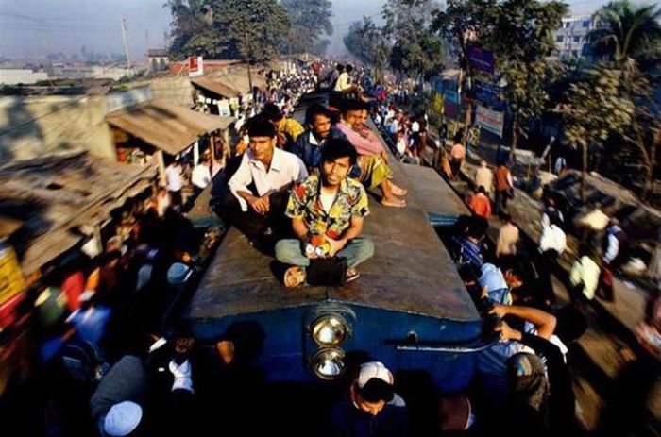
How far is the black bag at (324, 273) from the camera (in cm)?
365.2
